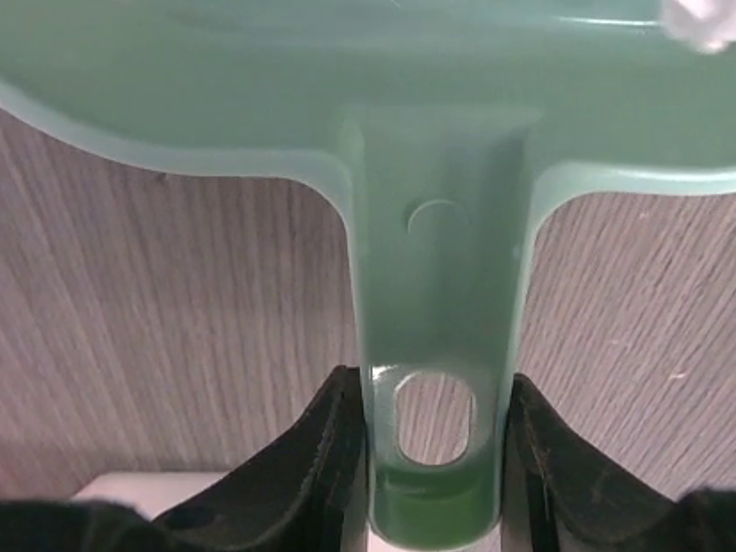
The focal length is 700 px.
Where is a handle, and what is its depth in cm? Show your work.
Pixel: (441, 232)
Endpoints: (359, 329), (517, 329)
Apparent size = 517 - 359 = 158 px
Physical size ≈ 2.6 cm
Depth = focal length × physical size / apparent size = 700 × 2.6 / 158 = 11.5 cm
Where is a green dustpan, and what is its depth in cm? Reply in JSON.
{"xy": [179, 18], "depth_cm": 10.5}
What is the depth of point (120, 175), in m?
0.138
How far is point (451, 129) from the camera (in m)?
0.099
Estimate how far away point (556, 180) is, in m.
0.098
